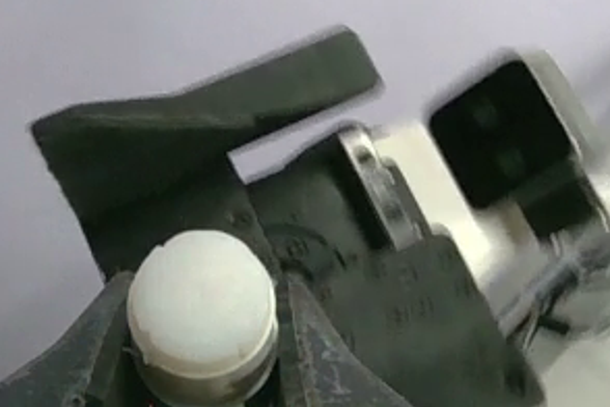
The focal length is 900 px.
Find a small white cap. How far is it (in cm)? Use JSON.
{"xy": [204, 287], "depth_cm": 10.0}
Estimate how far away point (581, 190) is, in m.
0.276
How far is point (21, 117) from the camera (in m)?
0.798
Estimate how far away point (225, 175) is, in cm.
26.9
